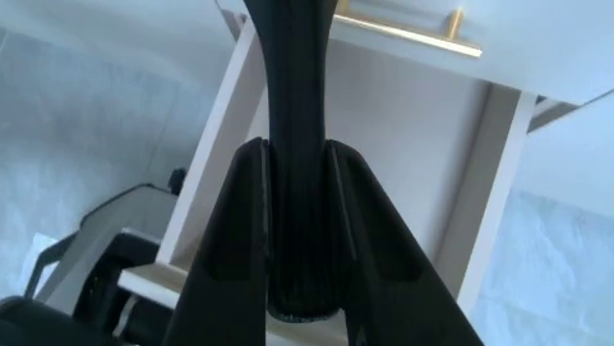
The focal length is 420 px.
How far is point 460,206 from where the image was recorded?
589mm

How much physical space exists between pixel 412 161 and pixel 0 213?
1142 mm

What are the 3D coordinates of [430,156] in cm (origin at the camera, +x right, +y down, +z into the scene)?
(18.1, -2.5, 63.6)

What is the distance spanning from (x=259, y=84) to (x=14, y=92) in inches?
35.52

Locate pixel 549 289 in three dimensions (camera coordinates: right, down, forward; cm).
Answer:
(51.5, 24.8, 94.5)

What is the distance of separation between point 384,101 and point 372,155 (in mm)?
83

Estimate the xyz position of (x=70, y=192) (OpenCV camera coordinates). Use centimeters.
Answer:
(-64.6, 5.2, 108.0)

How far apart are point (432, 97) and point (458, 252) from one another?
0.757ft

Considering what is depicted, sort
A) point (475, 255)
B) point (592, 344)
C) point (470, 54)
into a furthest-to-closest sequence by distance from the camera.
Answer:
1. point (592, 344)
2. point (475, 255)
3. point (470, 54)

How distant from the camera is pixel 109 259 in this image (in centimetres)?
78.7

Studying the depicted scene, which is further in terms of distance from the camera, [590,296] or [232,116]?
[590,296]

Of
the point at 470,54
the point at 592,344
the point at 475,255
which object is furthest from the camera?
the point at 592,344

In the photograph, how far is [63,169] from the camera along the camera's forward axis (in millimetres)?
1081

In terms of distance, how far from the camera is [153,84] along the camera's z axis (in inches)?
41.27

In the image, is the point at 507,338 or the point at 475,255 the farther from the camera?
the point at 507,338

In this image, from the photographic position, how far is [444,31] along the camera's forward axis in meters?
0.350

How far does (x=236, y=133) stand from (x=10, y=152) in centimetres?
89.6

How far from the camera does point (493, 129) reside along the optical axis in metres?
0.543

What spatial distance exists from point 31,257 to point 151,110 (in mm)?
554

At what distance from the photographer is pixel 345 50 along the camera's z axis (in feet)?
2.114

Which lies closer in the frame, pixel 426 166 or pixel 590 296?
pixel 426 166

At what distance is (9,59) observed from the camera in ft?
3.561

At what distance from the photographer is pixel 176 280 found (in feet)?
1.554
